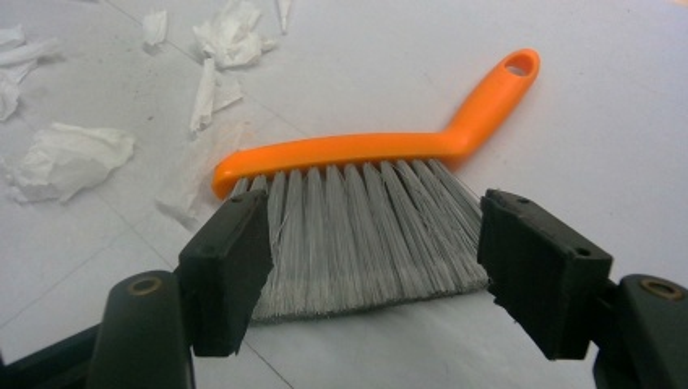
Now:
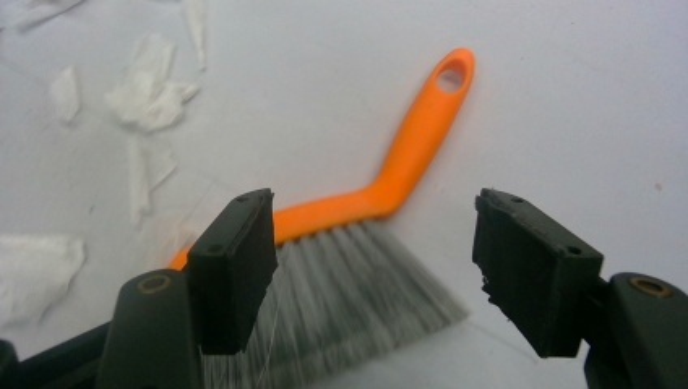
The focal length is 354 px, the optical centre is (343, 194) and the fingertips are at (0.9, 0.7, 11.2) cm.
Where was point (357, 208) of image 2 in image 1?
[432, 147]
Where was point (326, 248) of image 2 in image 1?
[392, 180]
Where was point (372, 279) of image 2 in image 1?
[436, 217]
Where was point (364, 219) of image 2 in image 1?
[434, 161]
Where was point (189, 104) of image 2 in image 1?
[265, 55]
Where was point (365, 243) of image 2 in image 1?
[432, 184]
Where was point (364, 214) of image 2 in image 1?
[438, 153]
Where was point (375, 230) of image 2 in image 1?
[442, 175]
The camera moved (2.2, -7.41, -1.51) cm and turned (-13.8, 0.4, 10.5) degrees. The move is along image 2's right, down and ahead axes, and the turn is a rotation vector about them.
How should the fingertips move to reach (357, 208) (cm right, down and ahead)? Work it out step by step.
Same point in image 1: (432, 147)
Lens distortion: small
With the camera's turn undone = (432, 147) rotated by (13.8, -0.4, -10.5) degrees = (417, 39)
Disparity in y = 39 − 208 = -169 px
Pixels from centre = 39 − 194 = -155 px
Depth = (focal length × move down − pixels from centre × move ahead) ÷ disparity = (354 × (-7.41) − (-155) × (-1.51)) ÷ (-169) = (-2623.14 − 234.05) ÷ (-169) = -2857.19 ÷ (-169) = 16.9 cm
Right of the camera = (x − centre x) × depth ÷ focal length = (357 − 343) × 16.9 ÷ 354 = 0.7 cm
Down from the camera = (y − centre y) × depth ÷ focal length = (208 − 194) × 16.9 ÷ 354 = 0.7 cm
From the fingertips = (right, down, depth) − fingertips = (0.7, 0.7, 16.9) − (0.9, 0.7, 11.2) = (-0.2, 0.0, 5.7) cm
Between the fingers? no
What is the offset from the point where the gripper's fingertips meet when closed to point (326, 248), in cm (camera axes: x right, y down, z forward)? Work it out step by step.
Same point in image 1: (392, 180)
Lens distortion: small
With the camera's turn undone = (392, 180) rotated by (13.8, -0.4, -10.5) degrees = (380, 84)
Disparity in y = 84 − 248 = -164 px
Pixels from centre = 84 − 194 = -110 px
Depth = (focal length × move down − pixels from centre × move ahead) ÷ disparity = (354 × (-7.41) − (-110) × (-1.51)) ÷ (-164) = (-2623.14 − 166.1) ÷ (-164) = -2789.24 ÷ (-164) = 17.0 cm
Right of the camera = (x − centre x) × depth ÷ focal length = (326 − 343) × 17.0 ÷ 354 = -0.8 cm
Down from the camera = (y − centre y) × depth ÷ focal length = (248 − 194) × 17.0 ÷ 354 = 2.6 cm
From the fingertips = (right, down, depth) − fingertips = (-0.8, 2.6, 17.0) − (0.9, 0.7, 11.2) = (-1.7, 1.9, 5.8) cm
Between the fingers? no
